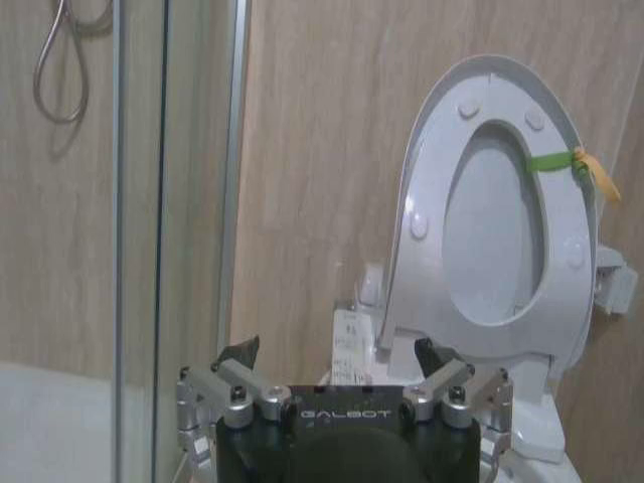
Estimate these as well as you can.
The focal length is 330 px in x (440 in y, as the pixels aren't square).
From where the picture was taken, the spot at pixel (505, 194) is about 68 centimetres away.
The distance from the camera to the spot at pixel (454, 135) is 65 centimetres.
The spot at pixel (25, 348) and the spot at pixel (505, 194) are 141 centimetres apart.
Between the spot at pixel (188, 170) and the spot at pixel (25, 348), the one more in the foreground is the spot at pixel (188, 170).
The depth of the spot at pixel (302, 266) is 99 centimetres.
